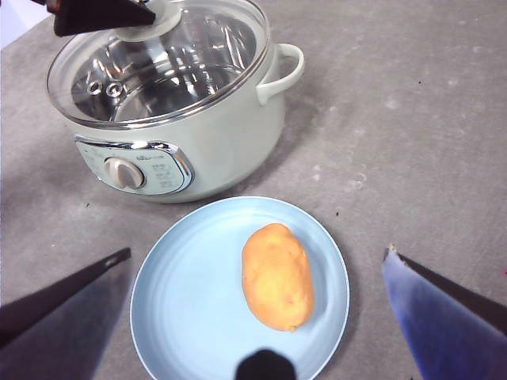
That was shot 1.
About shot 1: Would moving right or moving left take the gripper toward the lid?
left
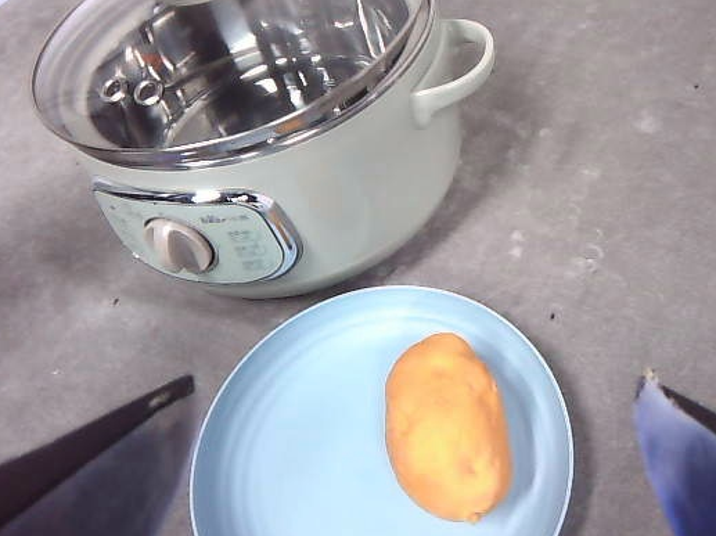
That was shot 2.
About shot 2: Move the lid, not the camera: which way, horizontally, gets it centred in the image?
right
